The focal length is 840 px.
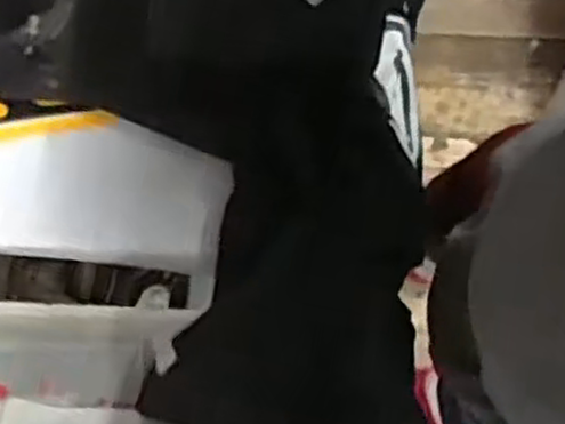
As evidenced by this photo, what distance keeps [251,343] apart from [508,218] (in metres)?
0.249

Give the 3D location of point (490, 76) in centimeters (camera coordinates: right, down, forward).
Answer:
(38.8, -25.5, 155.7)

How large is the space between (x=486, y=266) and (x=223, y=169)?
267 mm

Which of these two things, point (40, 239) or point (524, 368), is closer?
point (524, 368)

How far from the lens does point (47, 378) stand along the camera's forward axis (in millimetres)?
650

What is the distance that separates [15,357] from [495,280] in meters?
0.386

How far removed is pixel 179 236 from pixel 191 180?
0.152 ft

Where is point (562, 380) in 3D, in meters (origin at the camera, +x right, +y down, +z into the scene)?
(0.120, 0.071, 0.369)

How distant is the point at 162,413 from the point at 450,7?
3.900ft

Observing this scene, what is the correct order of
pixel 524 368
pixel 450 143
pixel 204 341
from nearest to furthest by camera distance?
pixel 524 368 < pixel 204 341 < pixel 450 143

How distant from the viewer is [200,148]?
0.670m

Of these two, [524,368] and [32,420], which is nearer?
[524,368]

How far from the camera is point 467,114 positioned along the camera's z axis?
1.550m

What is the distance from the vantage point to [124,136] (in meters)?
0.677

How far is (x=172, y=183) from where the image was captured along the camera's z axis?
67.7 cm

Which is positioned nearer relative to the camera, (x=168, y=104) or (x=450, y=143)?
(x=168, y=104)

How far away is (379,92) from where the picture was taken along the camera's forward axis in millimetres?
627

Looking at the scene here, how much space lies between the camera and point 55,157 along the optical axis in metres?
0.686

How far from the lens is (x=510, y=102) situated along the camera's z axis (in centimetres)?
155.3

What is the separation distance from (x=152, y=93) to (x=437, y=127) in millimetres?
977

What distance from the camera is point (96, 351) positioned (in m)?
0.655

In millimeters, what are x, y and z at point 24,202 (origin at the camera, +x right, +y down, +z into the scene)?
(-211, -8, 685)

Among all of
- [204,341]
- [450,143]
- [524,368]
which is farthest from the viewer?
[450,143]
